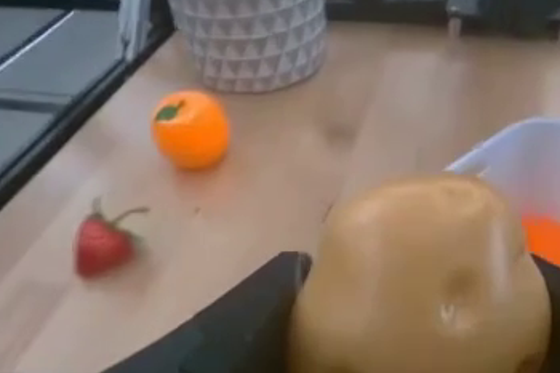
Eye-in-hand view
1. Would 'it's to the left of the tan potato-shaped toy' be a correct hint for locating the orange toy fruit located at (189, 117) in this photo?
yes
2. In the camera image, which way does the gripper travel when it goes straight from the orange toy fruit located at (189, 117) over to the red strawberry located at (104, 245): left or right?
left
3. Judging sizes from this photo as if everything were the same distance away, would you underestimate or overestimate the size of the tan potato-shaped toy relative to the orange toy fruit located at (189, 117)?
overestimate
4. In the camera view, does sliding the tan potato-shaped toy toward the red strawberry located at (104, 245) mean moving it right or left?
left
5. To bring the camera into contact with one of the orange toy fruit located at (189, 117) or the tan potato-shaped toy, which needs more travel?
the orange toy fruit
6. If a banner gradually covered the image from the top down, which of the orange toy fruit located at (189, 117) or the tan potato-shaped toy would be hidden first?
the orange toy fruit
